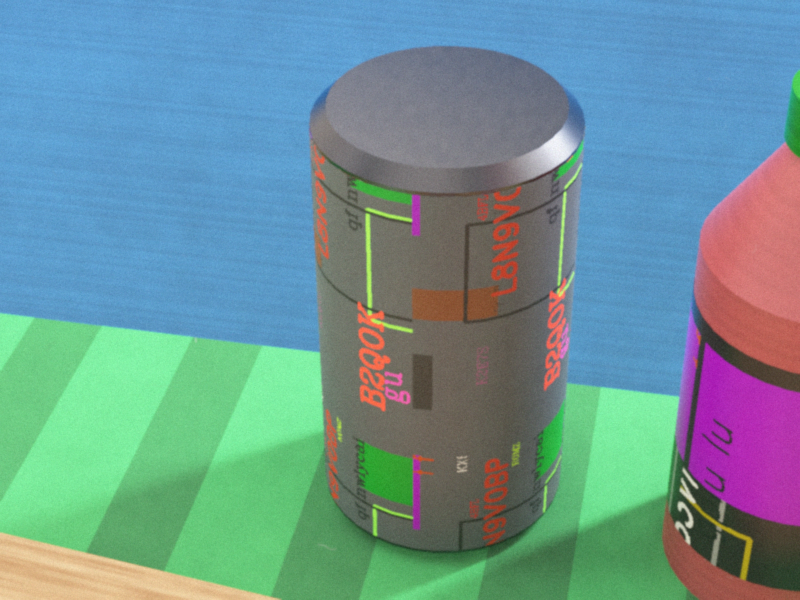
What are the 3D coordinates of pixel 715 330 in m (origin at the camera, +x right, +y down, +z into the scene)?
(0.073, 0.007, 0.370)

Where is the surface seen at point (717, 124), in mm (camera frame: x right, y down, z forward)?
(142, -79, 714)

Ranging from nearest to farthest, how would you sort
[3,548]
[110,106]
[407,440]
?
[407,440]
[3,548]
[110,106]

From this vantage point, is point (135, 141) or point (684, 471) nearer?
point (684, 471)

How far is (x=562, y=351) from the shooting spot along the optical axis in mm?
406

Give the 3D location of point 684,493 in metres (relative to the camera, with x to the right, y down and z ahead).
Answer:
(0.072, 0.049, 0.406)

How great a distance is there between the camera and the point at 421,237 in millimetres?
363

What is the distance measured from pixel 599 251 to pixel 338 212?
40.9cm

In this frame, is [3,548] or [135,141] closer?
[3,548]

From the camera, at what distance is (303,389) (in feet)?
1.590

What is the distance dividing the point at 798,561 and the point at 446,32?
0.379 metres

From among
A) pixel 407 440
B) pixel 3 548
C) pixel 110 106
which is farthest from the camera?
pixel 110 106

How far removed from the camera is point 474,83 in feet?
1.269

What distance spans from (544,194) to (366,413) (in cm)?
7.7

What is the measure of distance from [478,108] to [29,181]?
18.97 inches

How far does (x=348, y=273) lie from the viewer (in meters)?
0.381

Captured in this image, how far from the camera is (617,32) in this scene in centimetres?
69.7

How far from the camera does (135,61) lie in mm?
756

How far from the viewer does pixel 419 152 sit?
36.2 centimetres

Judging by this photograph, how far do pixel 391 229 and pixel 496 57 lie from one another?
2.40 inches

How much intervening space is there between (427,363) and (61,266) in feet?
1.619

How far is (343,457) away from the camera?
1.383 ft
